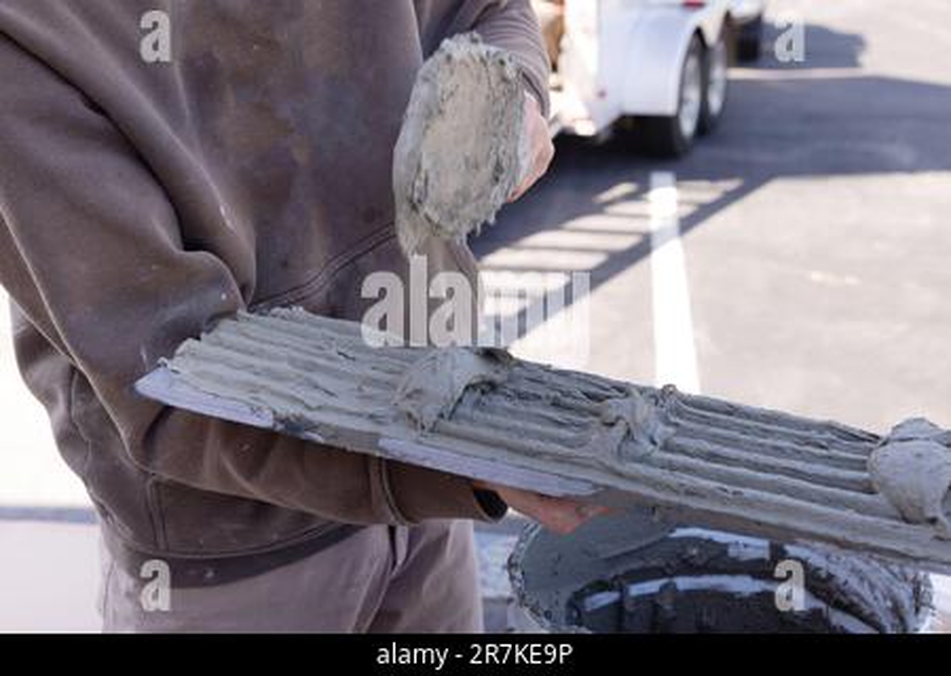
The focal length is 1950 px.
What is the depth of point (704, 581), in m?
2.183
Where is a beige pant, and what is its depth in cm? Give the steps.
Pixel: (324, 590)
Edge pixels: (104, 611), (476, 573)
Apparent span = √((476 - 104)² + (611 - 573)²) = 374 px
Real span ≈ 36.0 cm
Depth = focal length · real span / apparent span = 1950 · 36.0 / 374 = 187.7 cm
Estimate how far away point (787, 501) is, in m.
1.497
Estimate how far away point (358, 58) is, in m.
1.783
